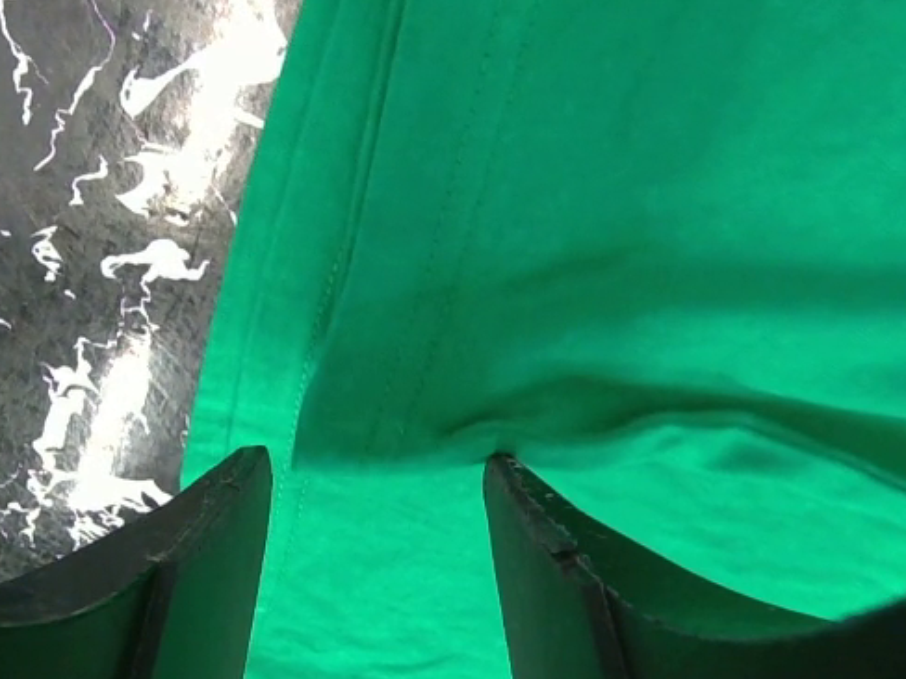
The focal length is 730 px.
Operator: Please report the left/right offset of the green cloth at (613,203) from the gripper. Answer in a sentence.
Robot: It comes to 1.7 inches right.
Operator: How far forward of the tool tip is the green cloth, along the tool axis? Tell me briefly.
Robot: 1.0 inches.
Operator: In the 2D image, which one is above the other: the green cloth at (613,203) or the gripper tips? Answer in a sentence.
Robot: The green cloth at (613,203) appears above the gripper tips in the 2D image.
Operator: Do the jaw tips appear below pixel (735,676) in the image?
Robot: No.
